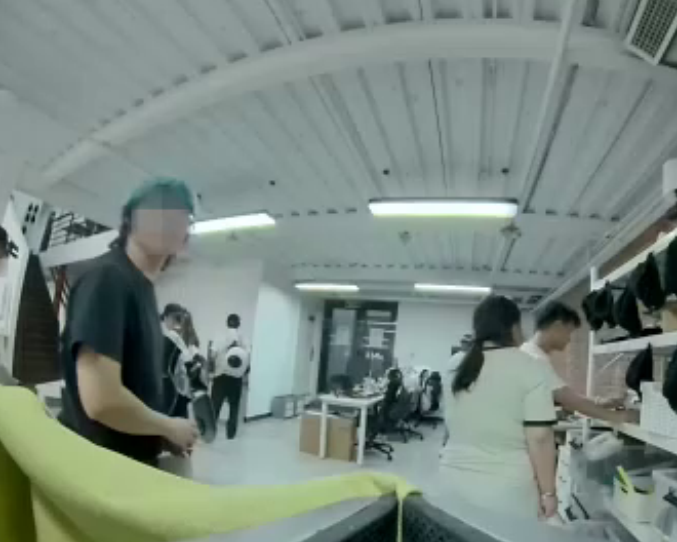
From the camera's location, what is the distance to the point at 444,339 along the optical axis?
188.73 inches

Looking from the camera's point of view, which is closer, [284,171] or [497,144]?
[497,144]

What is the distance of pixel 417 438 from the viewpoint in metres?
4.179

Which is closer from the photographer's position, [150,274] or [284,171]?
[150,274]

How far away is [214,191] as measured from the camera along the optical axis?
3.430 m

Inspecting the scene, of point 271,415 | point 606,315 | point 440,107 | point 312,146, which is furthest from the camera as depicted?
point 271,415

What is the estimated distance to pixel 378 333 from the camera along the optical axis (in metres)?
5.221

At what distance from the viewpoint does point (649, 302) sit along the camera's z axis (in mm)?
906

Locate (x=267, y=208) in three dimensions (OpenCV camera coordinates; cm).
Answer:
(-82.1, -73.2, 373.6)

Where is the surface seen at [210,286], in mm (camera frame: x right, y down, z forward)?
(-2254, 211, 5492)

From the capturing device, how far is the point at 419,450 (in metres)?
3.555

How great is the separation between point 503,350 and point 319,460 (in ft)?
9.692

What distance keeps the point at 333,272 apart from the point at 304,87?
12.436 ft

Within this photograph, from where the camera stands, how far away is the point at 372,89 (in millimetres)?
1914

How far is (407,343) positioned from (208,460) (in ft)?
11.338

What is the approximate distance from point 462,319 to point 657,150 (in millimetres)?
3724

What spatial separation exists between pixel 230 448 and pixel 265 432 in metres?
0.914

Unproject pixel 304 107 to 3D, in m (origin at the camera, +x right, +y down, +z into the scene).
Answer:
(-0.258, -1.136, 2.173)

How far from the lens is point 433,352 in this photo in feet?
15.811

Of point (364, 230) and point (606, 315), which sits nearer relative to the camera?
point (606, 315)

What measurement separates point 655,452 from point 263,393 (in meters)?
5.343

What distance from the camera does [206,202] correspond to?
12.015ft

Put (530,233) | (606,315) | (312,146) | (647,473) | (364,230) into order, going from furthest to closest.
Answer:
1. (364,230)
2. (530,233)
3. (312,146)
4. (606,315)
5. (647,473)
